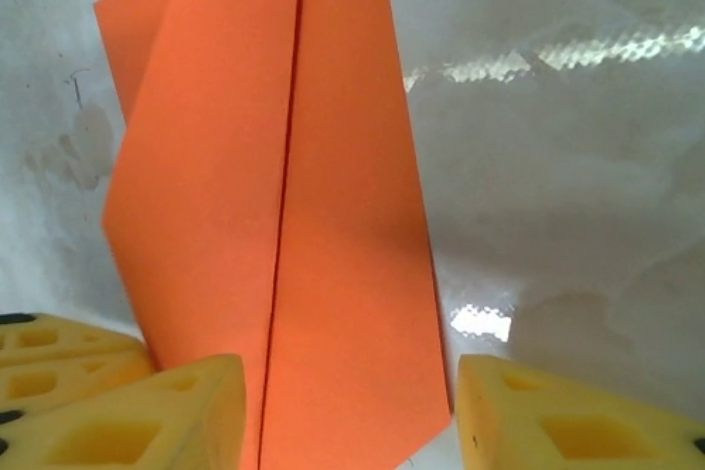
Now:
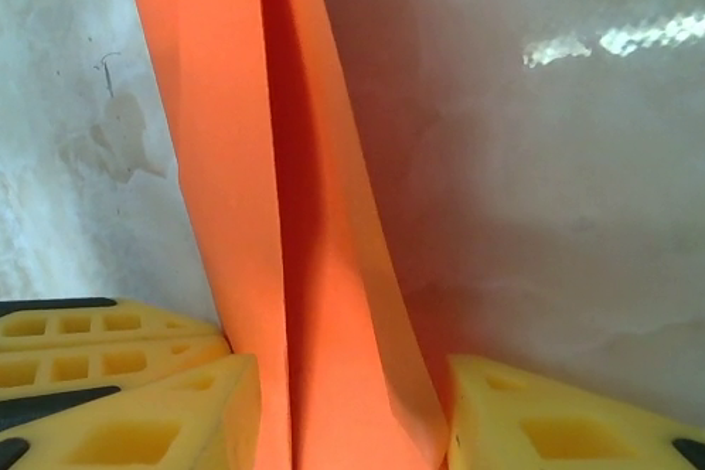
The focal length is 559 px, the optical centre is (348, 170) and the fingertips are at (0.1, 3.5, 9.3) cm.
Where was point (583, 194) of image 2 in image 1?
[481, 194]
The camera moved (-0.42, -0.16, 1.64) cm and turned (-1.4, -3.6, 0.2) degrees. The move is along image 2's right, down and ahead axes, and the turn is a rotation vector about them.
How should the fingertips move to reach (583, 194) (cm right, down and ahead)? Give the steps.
Same point in image 1: (481, 194)
Lens distortion: small
Without the rotation = (481, 194) rotated by (1.4, 3.6, -0.2) degrees = (519, 180)
Shift in x = 519 - 583 = -64 px
Pixels from centre = 519 - 348 = 171 px
Depth = (focal length × move right - pixels from centre × move ahead) / shift = (559 × (-0.42) - 171 × 1.64) / (-64) = (-234.78 - 280.44) / (-64) = -515.22 / (-64) = 8.1 cm
Right of the camera = (x - centre x) × depth / focal length = (583 - 348) × 8.1 / 559 = 3.4 cm
Down from the camera = (y - centre y) × depth / focal length = (194 - 170) × 8.1 / 559 = 0.3 cm
Offset = (right, down, depth) - fingertips = (3.4, 0.3, 8.1) - (0.1, 3.5, 9.3) = (3.3, -3.2, -1.2) cm
Is that point where the fingertips would close? no
